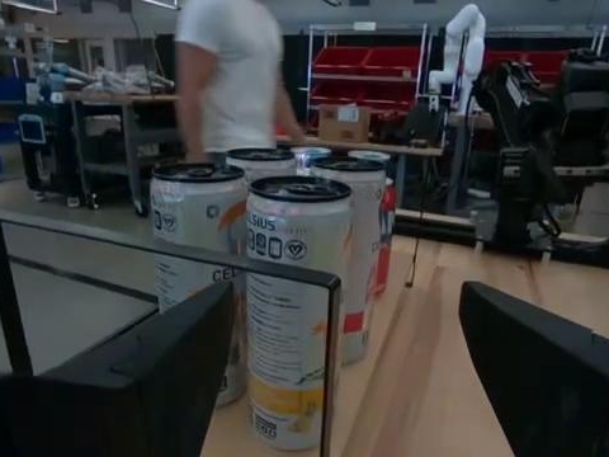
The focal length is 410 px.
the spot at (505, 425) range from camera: 8.7 cm.
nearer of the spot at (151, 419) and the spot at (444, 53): The spot at (151, 419).
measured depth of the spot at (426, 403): 34.9 cm.
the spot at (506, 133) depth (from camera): 70.1 cm.
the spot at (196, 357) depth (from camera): 7.8 cm.
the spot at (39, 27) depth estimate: 454.0 cm.
